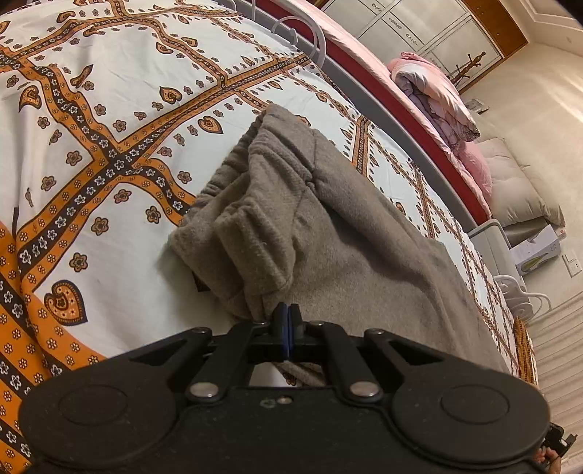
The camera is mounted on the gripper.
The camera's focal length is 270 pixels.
Locate the orange-patterned white bedsheet and estimate the distance from the camera (centimetres). It may not be in the frame, in which case answer "none".
[109, 90], 16.3 centimeters

Estimate the extra distance from the camera to pixel [471, 123] compared with pixel [175, 95]. Measure in centimetres. Digits only.
83.5

